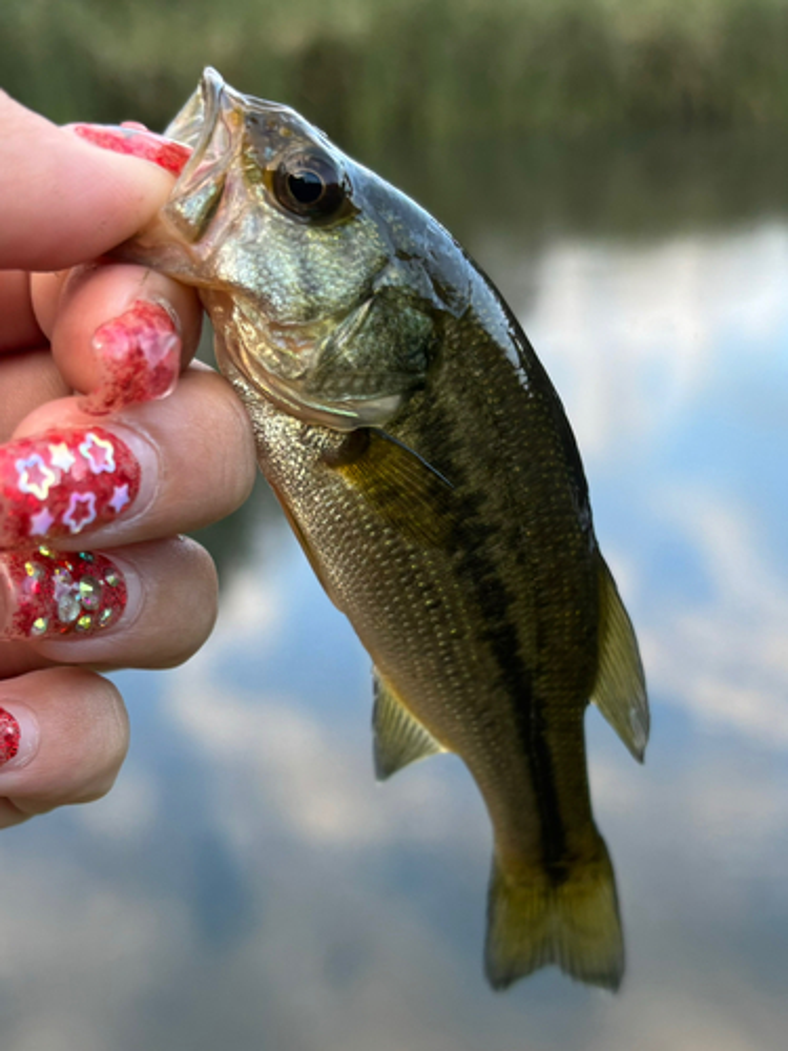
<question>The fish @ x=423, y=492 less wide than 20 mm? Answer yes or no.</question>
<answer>No.</answer>
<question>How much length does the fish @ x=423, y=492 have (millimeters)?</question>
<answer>120</answer>
